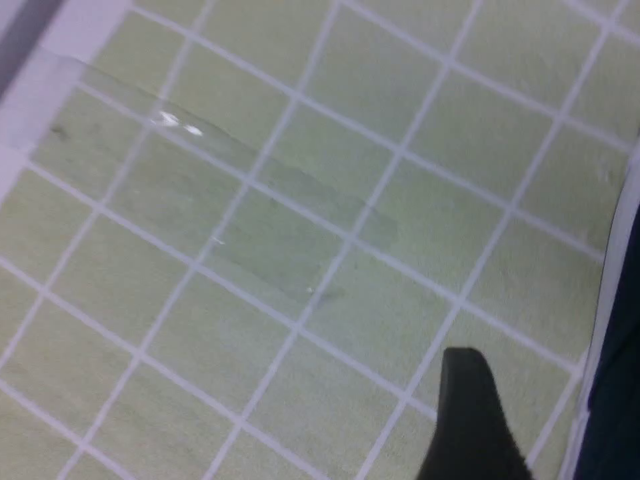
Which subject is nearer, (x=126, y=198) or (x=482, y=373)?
(x=482, y=373)

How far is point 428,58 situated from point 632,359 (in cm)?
13.7

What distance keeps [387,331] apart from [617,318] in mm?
81

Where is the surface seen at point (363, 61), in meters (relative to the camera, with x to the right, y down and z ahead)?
(0.018, -0.073, 0.245)

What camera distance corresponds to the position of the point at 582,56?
0.751ft

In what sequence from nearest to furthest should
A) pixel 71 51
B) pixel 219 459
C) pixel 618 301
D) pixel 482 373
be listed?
pixel 482 373
pixel 618 301
pixel 219 459
pixel 71 51

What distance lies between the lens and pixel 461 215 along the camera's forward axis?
229 mm

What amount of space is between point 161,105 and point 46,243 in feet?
0.241

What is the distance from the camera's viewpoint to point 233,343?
0.773 feet

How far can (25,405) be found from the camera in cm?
24.5

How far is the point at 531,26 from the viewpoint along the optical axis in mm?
234

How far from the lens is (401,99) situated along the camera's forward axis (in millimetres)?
240

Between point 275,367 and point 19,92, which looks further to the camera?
point 19,92

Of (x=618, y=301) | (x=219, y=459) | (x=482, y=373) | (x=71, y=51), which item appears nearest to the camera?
(x=482, y=373)

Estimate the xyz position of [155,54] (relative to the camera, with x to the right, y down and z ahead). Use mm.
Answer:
(-69, -79, 263)

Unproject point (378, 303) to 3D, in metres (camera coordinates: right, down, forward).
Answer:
(0.022, 0.024, 0.229)

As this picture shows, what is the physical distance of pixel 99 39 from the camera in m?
0.269

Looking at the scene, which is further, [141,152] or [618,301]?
[141,152]

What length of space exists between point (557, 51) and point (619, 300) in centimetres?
10.3

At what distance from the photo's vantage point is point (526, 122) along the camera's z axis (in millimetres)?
229

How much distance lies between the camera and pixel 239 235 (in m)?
0.243

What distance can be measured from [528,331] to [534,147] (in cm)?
7.1

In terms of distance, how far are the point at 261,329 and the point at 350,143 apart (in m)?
0.082
